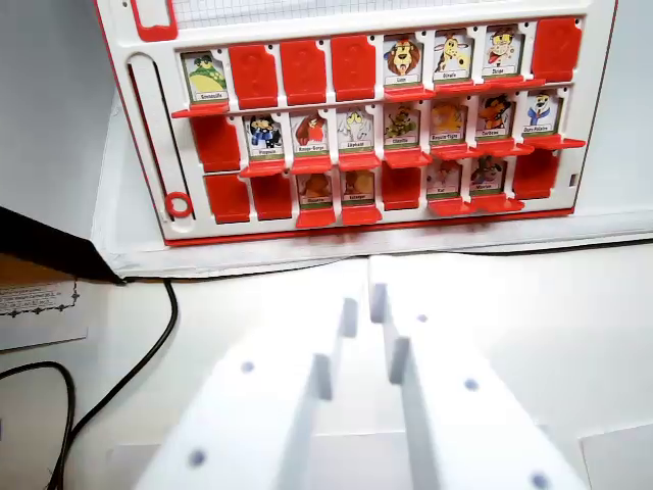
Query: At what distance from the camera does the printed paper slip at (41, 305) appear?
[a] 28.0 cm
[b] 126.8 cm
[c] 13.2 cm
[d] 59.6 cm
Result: a
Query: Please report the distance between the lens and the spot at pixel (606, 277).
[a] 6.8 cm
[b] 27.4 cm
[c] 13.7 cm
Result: b
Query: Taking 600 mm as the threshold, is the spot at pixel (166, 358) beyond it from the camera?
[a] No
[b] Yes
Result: a
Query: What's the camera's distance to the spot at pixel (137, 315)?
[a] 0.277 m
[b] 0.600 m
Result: a
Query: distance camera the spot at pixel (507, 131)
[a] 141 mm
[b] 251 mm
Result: b
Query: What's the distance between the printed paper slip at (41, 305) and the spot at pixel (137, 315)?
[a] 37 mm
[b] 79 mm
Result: b
